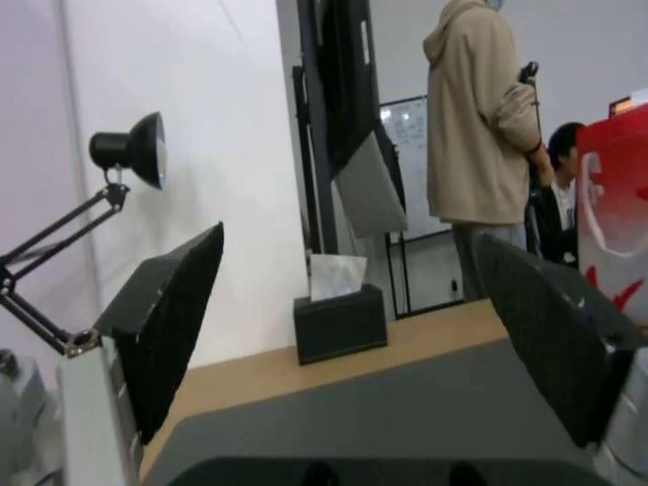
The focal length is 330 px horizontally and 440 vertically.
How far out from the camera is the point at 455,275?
3.025m

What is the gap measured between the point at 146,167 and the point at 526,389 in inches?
29.05

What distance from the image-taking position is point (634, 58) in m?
2.983

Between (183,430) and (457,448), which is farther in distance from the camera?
(183,430)

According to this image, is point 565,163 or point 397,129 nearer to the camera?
point 565,163

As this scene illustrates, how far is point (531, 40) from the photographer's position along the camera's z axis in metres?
2.970

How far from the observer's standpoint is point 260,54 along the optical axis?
0.857 metres

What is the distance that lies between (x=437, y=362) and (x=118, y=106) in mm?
879

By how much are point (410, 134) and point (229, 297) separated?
8.060ft

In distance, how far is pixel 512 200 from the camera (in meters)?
1.279

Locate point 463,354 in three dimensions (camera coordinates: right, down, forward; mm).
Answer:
(262, 154, 610)

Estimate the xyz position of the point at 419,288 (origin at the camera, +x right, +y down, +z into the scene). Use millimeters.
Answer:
(880, 302, 3002)

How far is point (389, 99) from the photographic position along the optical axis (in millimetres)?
3047

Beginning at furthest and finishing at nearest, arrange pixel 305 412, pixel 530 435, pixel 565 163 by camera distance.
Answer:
pixel 565 163
pixel 305 412
pixel 530 435

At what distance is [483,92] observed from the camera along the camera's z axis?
1.235m

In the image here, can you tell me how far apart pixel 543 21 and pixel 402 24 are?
1.281 m

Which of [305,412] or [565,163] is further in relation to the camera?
[565,163]

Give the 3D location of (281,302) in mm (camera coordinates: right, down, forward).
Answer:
(-112, 116, 873)

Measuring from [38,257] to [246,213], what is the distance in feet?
1.419

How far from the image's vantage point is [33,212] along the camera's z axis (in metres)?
0.749

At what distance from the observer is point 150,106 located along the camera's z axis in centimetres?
83.2

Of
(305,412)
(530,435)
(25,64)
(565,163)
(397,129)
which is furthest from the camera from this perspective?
(397,129)

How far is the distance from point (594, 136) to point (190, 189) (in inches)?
33.65
